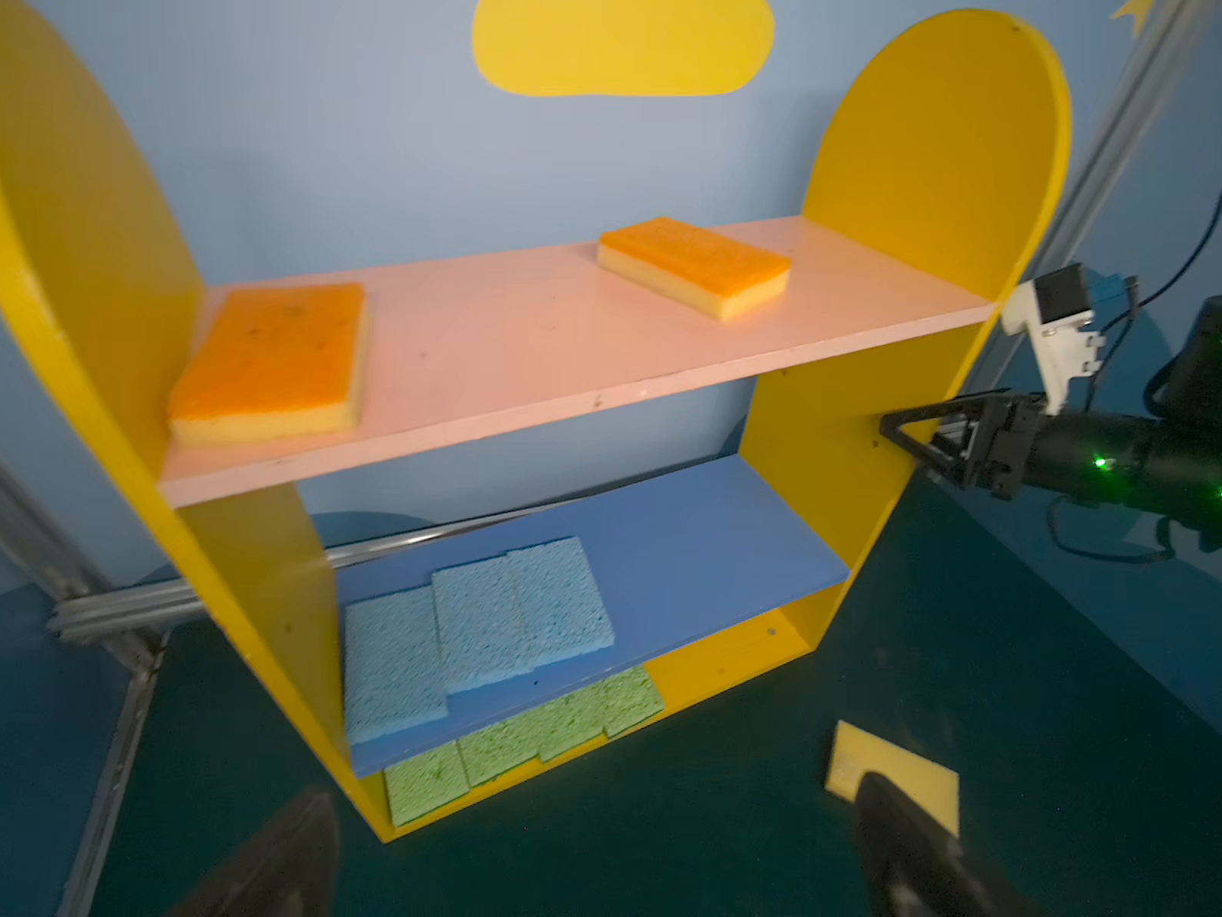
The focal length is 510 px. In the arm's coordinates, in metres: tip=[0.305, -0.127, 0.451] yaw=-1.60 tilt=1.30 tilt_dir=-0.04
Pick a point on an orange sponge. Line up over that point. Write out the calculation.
Orange sponge: pixel (273, 377)
Spot straight below the gripper: below the picture
Error right in the picture ≈ -0.131 m
Error up in the picture ≈ 0.159 m
Picture right, in the arm's axes = (cos(yaw), sin(yaw)) = (cos(-1.60), sin(-1.60)) = (-0.029, -1.000)
Picture up, in the arm's axes = (-sin(yaw), cos(yaw)) = (1.000, -0.029)
Move = error right * picture right + error up * picture up = -0.131 * (-0.029, -1.000) + 0.159 * (1.000, -0.029) = (0.163, 0.126) m
Goal = tip + move = (0.305, -0.127) + (0.163, 0.126) = (0.468, -0.001) m
Distance to move = sqrt(0.163^2 + 0.126^2) = 0.206 m
Lined up before the move (within 0.02 m)? 0.206 >= 0.02, so no
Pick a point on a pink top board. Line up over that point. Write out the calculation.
Pink top board: pixel (512, 338)
Spot straight below the gripper: below the picture
Error right in the picture ≈ -0.040 m
Error up in the picture ≈ 0.236 m
Picture right, in the arm's axes = (cos(yaw), sin(yaw)) = (cos(-1.60), sin(-1.60)) = (-0.029, -1.000)
Picture up, in the arm's axes = (-sin(yaw), cos(yaw)) = (1.000, -0.029)
Move = error right * picture right + error up * picture up = -0.040 * (-0.029, -1.000) + 0.236 * (1.000, -0.029) = (0.237, 0.033) m
Goal = tip + move = (0.305, -0.127) + (0.237, 0.033) = (0.542, -0.094) m
Distance to move = sqrt(0.237^2 + 0.033^2) = 0.239 m
Lined up before the move (within 0.02 m)? 0.239 >= 0.02, so no
